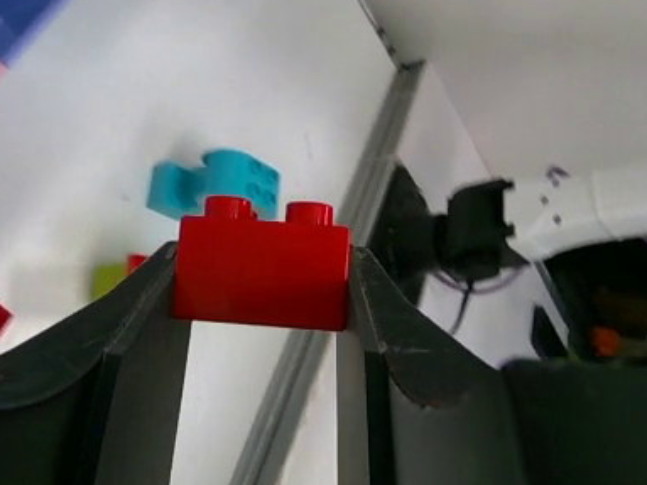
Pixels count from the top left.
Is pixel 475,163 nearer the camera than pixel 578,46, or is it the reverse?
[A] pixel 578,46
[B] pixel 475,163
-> [A] pixel 578,46
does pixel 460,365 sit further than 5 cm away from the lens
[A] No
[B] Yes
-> [B] Yes
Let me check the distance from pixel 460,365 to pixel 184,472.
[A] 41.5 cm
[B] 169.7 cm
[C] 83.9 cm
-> [A] 41.5 cm
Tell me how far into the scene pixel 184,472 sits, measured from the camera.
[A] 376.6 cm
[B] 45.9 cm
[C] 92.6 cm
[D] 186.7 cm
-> [B] 45.9 cm
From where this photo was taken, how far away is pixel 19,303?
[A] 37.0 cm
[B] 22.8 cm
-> [A] 37.0 cm
